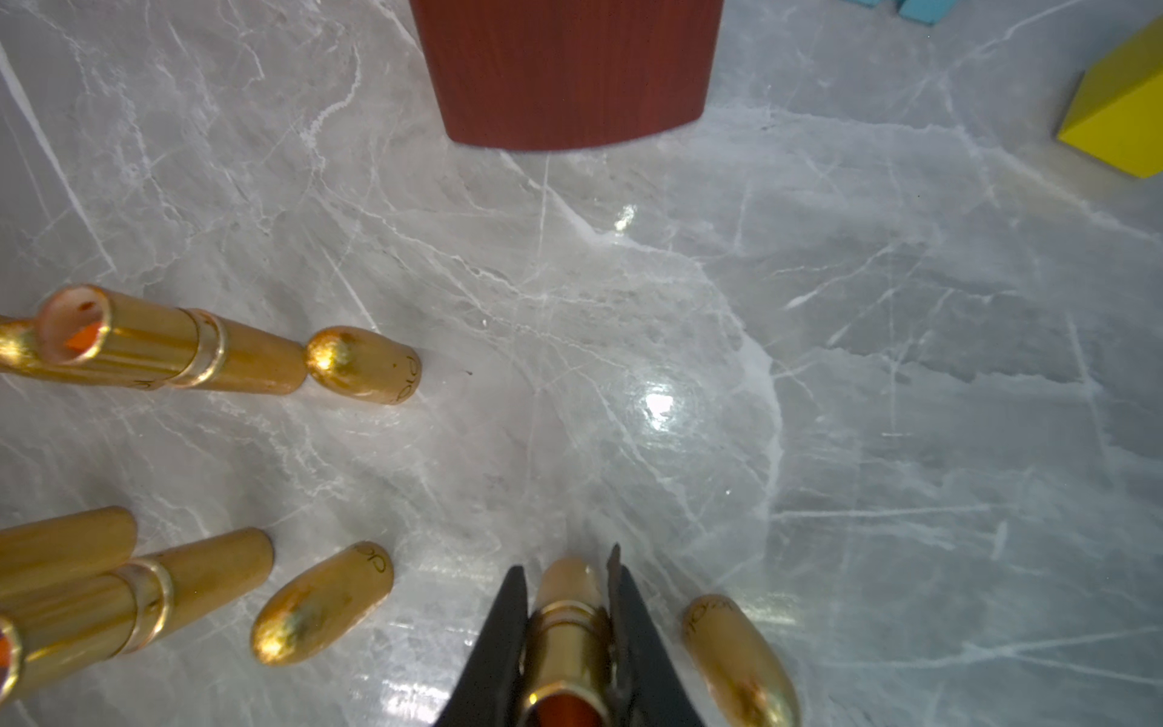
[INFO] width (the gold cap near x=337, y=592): 18 millimeters.
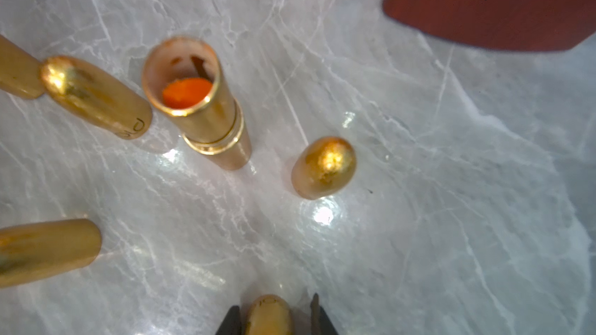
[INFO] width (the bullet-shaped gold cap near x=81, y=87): 17 millimeters.
